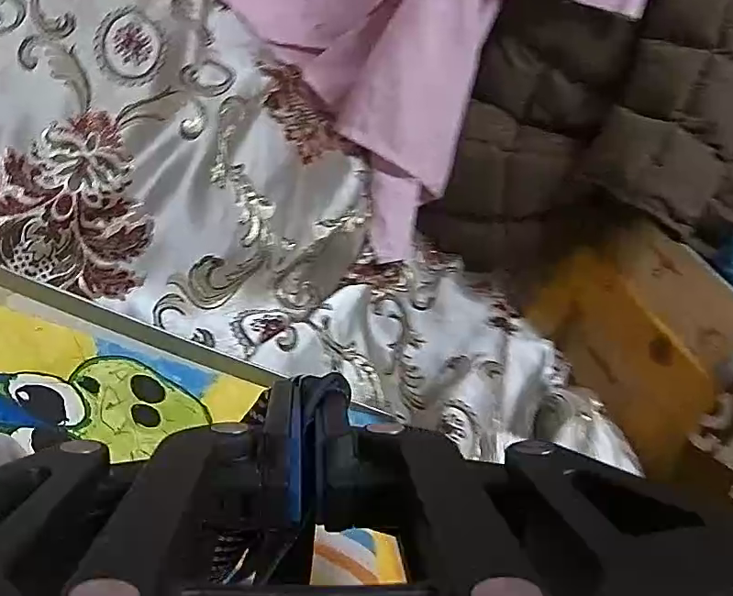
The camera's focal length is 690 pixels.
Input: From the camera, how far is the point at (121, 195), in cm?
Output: 49.5
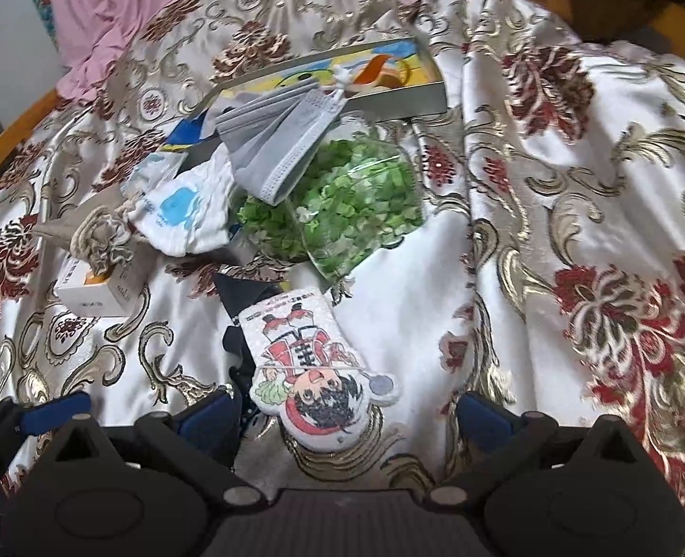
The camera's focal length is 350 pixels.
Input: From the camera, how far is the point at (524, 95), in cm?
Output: 30.2
